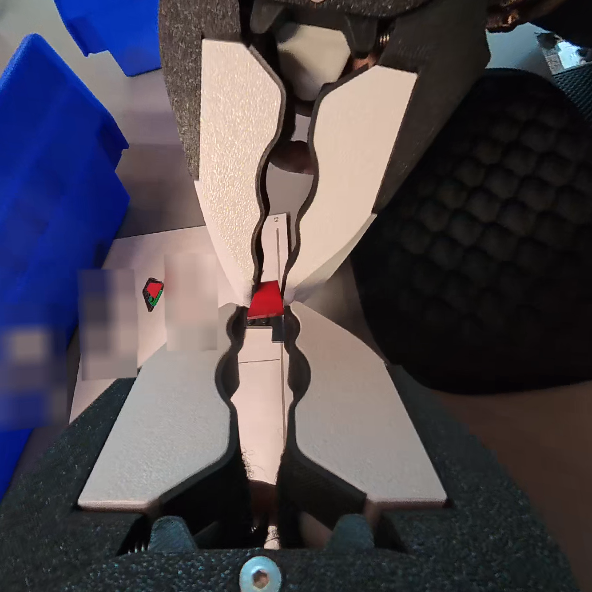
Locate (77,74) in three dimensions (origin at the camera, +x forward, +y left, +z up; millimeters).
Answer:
(323, 198, 195)

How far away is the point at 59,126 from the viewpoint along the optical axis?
174 millimetres

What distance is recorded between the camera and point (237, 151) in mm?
126

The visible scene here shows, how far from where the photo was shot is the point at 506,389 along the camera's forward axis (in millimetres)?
162

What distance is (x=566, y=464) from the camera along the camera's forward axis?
15.3 centimetres

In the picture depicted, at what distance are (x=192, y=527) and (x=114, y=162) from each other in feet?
0.73

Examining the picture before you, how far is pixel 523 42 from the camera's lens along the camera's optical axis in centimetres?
26.4

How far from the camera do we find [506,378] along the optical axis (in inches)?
6.23

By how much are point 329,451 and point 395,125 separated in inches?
3.97

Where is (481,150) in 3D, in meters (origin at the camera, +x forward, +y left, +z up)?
(0.206, -0.093, 0.073)

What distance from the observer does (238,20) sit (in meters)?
0.11

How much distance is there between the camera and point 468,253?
181 mm

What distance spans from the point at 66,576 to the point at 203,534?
0.12 m

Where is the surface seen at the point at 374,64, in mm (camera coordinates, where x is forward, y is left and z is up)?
(119, -22, 68)

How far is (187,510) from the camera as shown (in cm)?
6.2

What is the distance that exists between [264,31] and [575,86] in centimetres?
27.0

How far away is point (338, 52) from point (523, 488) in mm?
180
